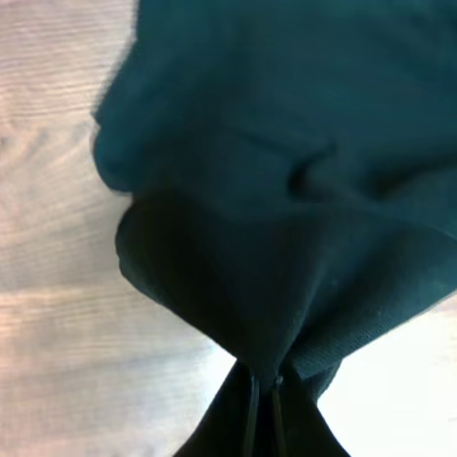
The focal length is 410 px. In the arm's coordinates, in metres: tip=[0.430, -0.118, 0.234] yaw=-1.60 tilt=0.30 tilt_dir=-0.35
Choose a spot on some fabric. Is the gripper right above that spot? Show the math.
Fabric: pixel (368, 151)
Going straight down, the gripper lands at: (236, 219)
Offset right in the picture ~ 0.097 m
Offset up in the picture ~ 0.055 m
Picture right, in the arm's axes = (cos(yaw), sin(yaw)) = (cos(-1.60), sin(-1.60)) = (-0.029, -1.000)
Picture up, in the arm's axes = (-sin(yaw), cos(yaw)) = (1.000, -0.029)
Move = offset right * picture right + offset up * picture up = 0.097 * (-0.029, -1.000) + 0.055 * (1.000, -0.029) = (0.052, -0.099) m
Goal = tip + move = (0.430, -0.118) + (0.052, -0.099) = (0.482, -0.217) m
Distance to move = sqrt(0.052**2 + (-0.099)**2) = 0.112 m
Lined up (within 0.02 m)? 0.112 >= 0.02, so no
